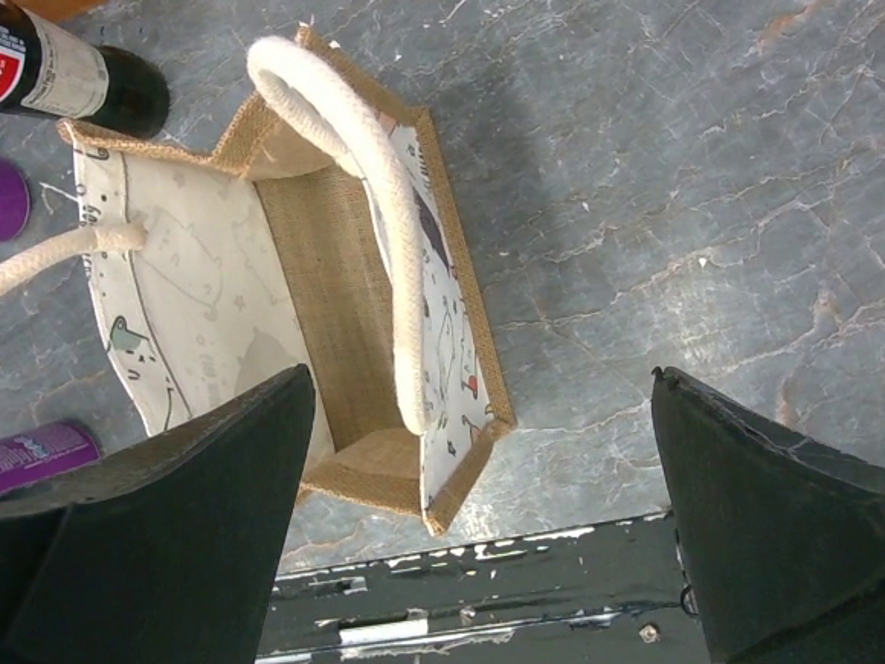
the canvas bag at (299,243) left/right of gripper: left
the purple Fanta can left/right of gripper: left
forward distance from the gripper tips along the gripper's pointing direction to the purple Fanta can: 10.9cm
